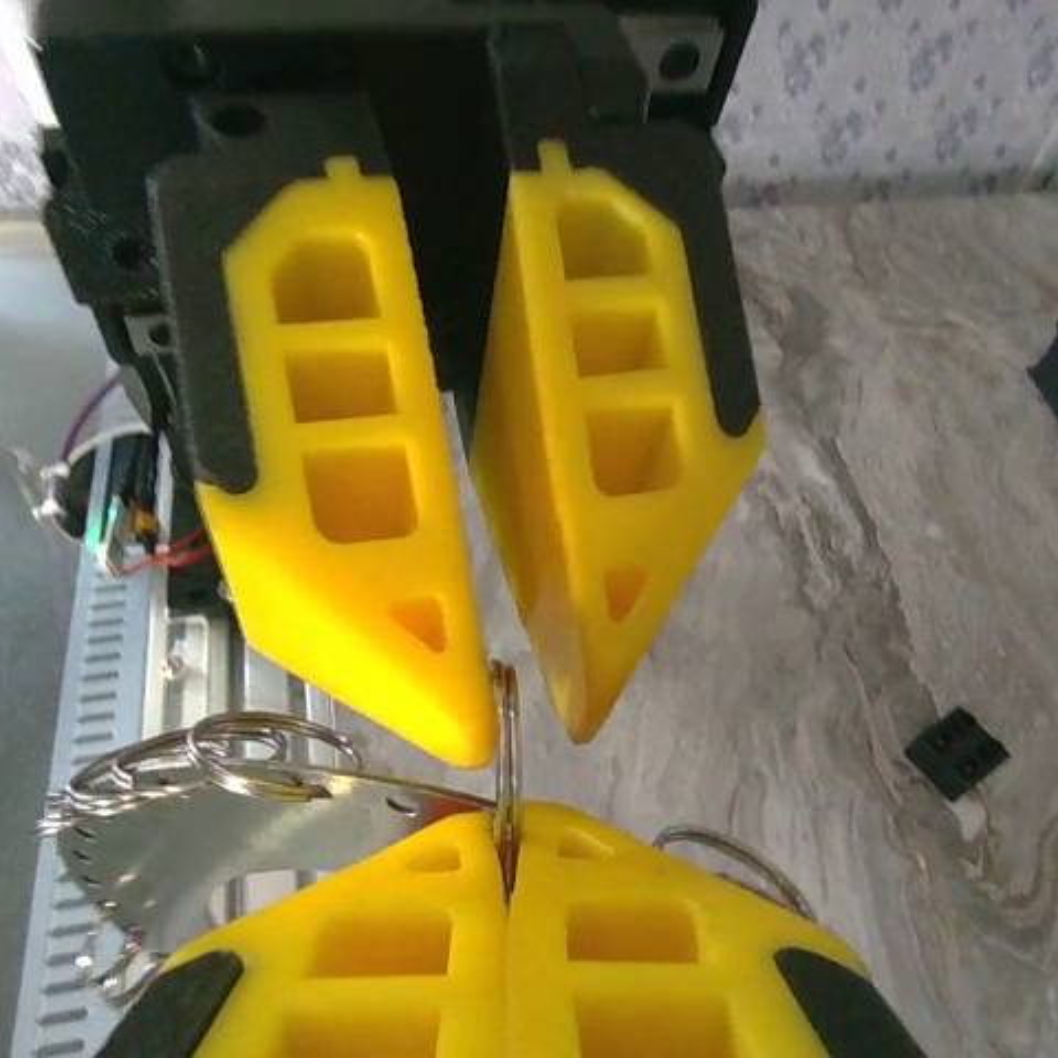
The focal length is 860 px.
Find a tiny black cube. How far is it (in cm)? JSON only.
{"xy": [951, 750], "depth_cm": 40.8}
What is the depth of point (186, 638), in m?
0.446
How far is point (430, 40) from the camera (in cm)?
10.5
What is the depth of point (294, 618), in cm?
9.0
